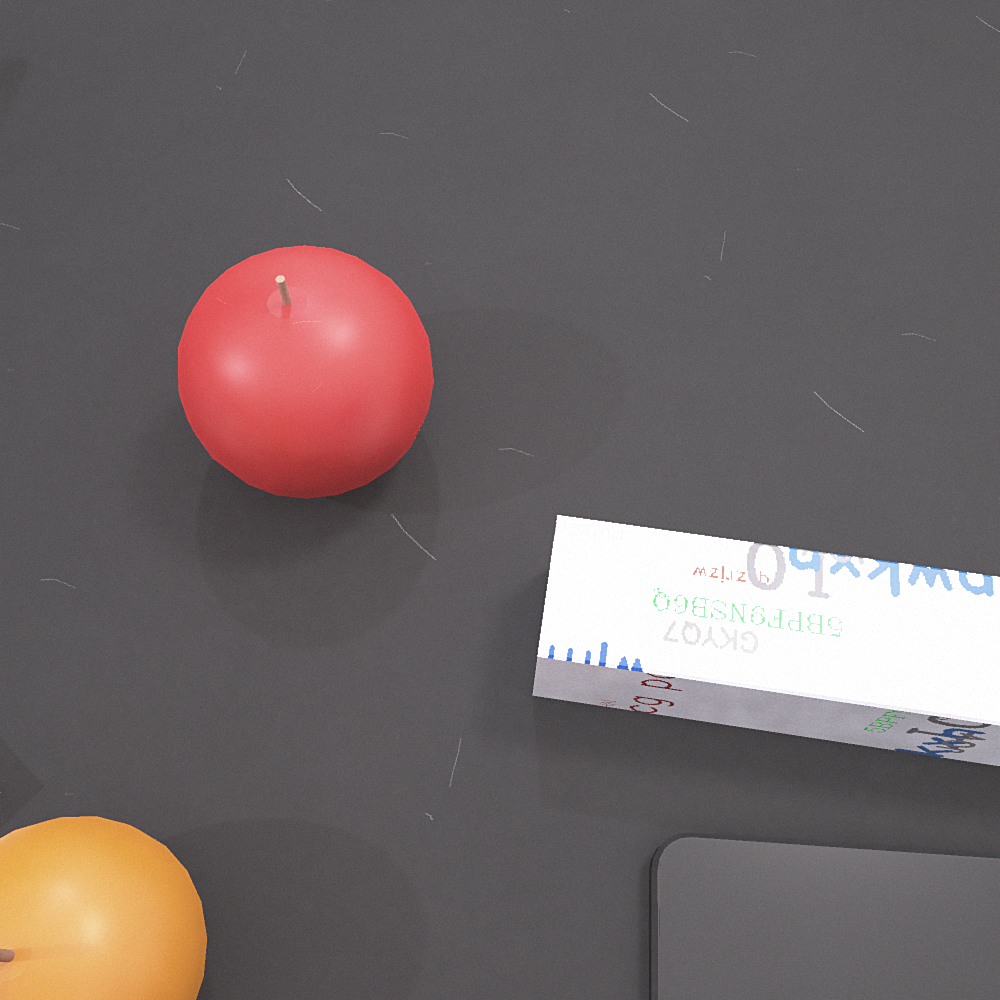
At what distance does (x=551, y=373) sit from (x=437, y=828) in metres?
0.158

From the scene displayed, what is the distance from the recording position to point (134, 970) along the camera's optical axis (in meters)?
0.222

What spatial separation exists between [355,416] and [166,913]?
0.440 feet

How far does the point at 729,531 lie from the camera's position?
1.078 ft

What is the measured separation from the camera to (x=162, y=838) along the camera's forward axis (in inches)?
11.22

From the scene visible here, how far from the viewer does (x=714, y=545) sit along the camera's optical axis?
0.283 metres

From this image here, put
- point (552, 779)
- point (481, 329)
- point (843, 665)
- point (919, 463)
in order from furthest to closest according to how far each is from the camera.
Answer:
point (481, 329), point (919, 463), point (552, 779), point (843, 665)

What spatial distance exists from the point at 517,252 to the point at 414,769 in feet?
0.638

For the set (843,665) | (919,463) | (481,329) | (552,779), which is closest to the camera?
(843,665)

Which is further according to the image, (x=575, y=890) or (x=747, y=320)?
(x=747, y=320)

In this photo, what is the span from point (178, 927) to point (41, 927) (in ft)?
0.099

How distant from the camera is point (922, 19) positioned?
0.438 m

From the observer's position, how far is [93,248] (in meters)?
0.379

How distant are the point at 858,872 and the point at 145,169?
0.353m

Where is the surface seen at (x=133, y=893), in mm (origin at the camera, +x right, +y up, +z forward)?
(-84, -90, 230)

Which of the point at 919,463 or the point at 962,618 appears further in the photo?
the point at 919,463

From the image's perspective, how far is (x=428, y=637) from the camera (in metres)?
0.312

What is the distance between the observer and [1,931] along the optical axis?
0.218 m

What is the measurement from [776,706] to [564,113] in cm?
25.8

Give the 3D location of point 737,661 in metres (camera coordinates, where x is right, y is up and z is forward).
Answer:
(0.063, -0.043, 0.268)

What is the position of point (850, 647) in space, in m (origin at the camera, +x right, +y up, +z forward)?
(0.094, -0.039, 0.270)

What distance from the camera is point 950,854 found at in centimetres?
27.7
